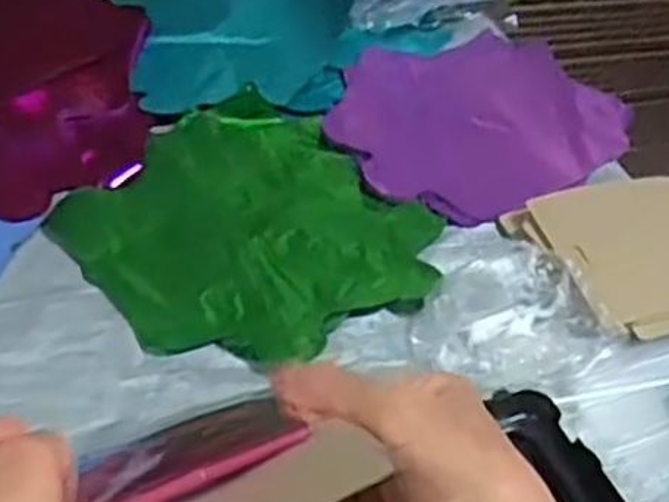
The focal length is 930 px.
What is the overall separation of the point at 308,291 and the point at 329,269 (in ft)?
0.087

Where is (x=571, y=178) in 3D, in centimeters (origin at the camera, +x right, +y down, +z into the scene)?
(18.2, -5.6, 71.6)

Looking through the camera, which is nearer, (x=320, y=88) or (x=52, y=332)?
(x=52, y=332)

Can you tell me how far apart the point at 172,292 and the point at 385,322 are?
136mm

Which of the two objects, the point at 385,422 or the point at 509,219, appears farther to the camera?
the point at 509,219

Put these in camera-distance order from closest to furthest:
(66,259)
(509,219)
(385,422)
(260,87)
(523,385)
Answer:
(385,422) < (523,385) < (66,259) < (509,219) < (260,87)

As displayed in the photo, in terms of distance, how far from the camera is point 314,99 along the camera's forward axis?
30.61 inches

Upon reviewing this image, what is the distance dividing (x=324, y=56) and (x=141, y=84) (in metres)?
0.166

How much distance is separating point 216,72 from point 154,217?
178 millimetres

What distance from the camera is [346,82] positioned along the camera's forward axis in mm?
801

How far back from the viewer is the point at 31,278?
59.6 cm

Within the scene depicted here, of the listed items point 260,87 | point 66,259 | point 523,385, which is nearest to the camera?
point 523,385

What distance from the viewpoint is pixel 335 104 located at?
2.531 feet

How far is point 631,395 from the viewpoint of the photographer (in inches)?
21.58

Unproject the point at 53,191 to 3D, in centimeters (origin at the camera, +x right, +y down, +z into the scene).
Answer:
(-19.7, -4.2, 65.9)

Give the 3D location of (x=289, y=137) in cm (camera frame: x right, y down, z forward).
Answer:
(-3.5, -8.8, 72.6)

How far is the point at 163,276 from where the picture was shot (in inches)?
23.85

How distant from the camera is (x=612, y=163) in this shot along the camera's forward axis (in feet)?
2.380

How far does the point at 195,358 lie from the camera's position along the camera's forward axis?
1.826 feet

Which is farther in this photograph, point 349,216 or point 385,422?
point 349,216

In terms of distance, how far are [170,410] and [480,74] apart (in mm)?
446

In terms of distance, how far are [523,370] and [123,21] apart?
498mm

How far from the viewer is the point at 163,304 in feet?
1.921
